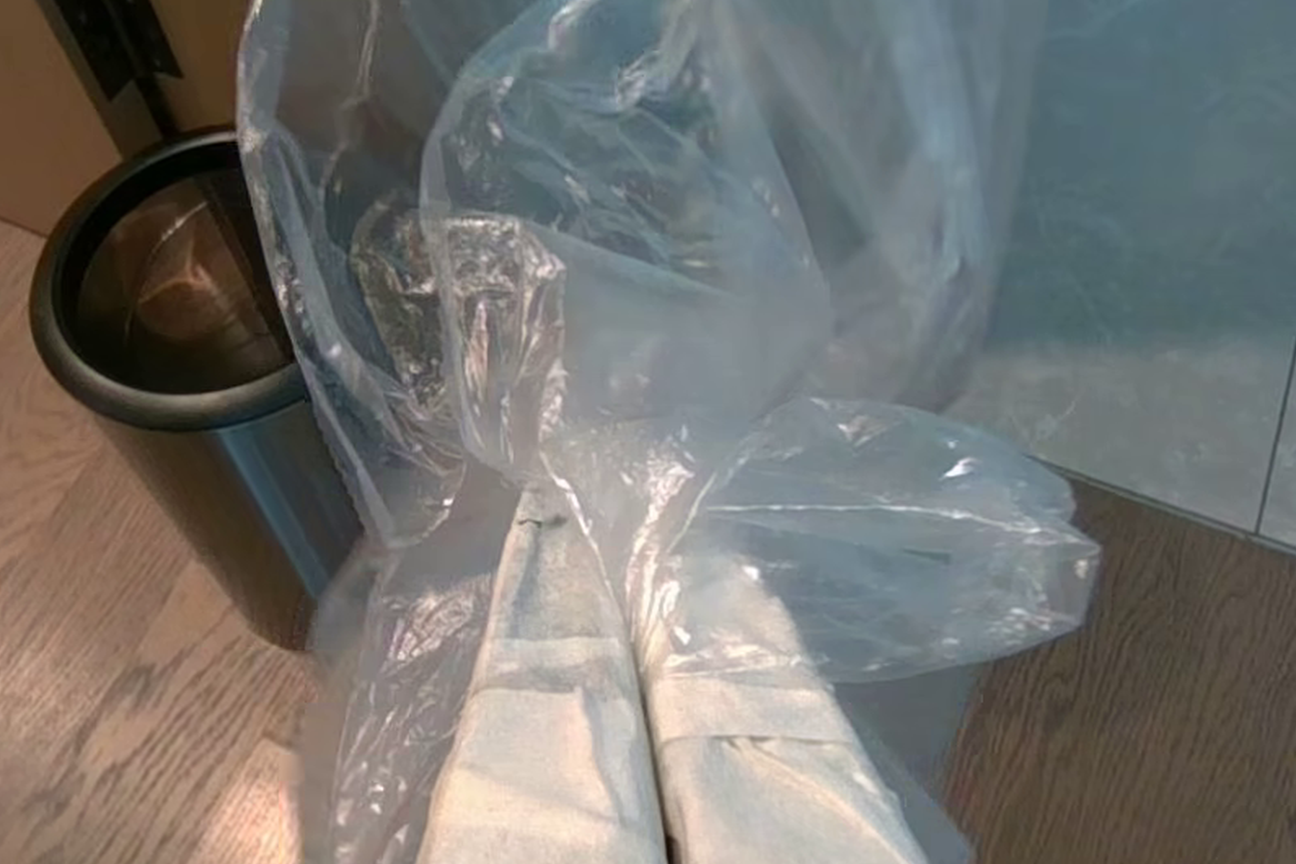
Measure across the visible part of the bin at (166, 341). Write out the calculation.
True size: about 32.1 cm
Edge pixels: (112, 171), (261, 634)
Size in pixels = sqrt((261 - 112)^2 + (634 - 171)^2) = 486 px
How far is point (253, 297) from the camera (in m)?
0.62
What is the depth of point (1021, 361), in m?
0.84
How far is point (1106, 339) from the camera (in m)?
0.85
